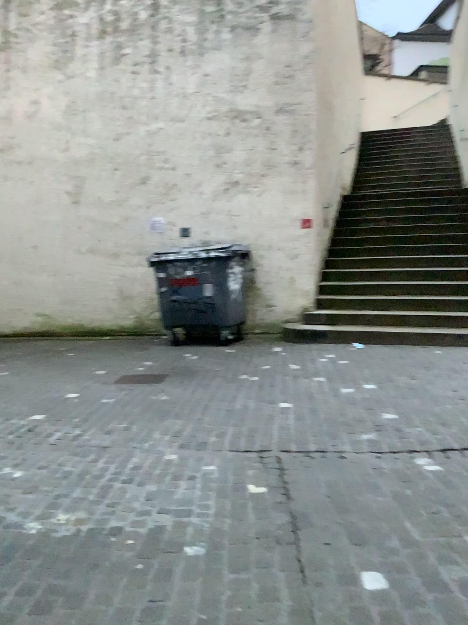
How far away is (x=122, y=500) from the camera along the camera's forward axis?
2836 millimetres

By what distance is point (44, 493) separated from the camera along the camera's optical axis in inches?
117

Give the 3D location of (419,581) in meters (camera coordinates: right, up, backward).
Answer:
(0.72, -1.06, -2.01)

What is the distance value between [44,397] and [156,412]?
1264 millimetres

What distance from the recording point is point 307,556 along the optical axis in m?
2.20

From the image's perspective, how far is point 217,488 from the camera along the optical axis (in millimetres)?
2949

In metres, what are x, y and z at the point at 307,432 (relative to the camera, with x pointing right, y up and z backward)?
(0.55, -0.93, -3.83)

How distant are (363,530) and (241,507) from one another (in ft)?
2.05

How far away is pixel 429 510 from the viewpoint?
103 inches

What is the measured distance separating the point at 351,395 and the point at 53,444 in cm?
248

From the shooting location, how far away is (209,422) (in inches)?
163

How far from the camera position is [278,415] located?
13.9 ft

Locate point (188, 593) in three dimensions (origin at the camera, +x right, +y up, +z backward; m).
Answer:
(-0.17, -1.09, -1.98)

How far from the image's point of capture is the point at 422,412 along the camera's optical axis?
411 cm

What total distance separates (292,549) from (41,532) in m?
1.21

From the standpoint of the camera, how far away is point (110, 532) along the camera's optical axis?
2488mm
